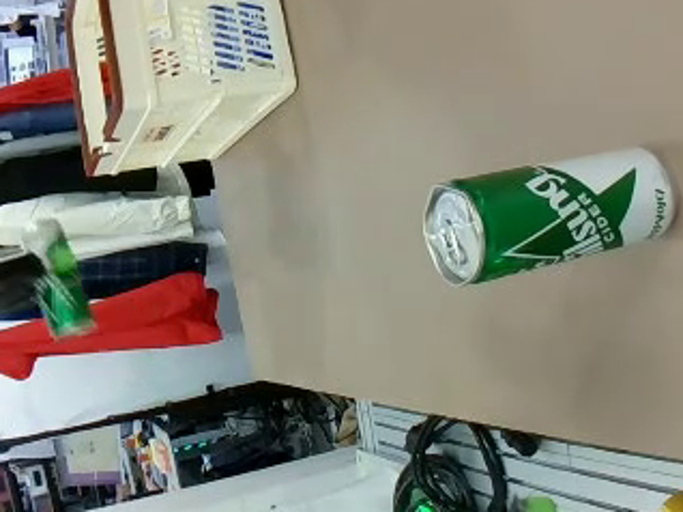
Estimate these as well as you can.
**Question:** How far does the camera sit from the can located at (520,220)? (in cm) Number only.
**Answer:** 35.0

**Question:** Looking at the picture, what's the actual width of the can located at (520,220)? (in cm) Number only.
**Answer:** 4.7

